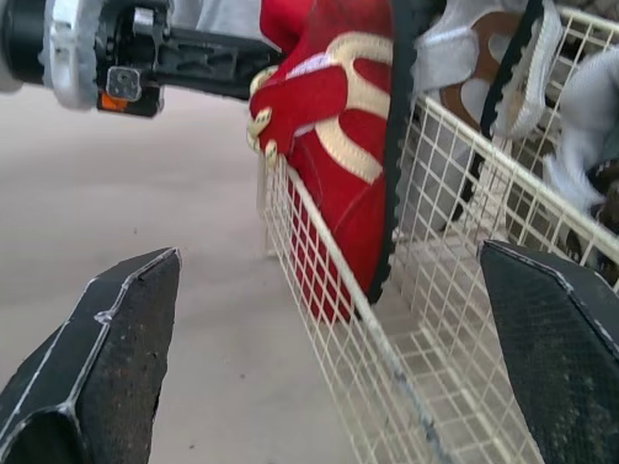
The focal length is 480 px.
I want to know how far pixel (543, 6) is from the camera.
About 20.4 cm.
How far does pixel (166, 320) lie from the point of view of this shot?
Maybe 9.3 cm.
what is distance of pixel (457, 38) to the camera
The camera is 20.7 cm from pixel (457, 38).
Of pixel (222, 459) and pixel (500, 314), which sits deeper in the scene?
pixel (222, 459)
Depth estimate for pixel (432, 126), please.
Estimated at 22.9 cm.
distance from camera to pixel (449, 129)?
Close to 22.0 cm.
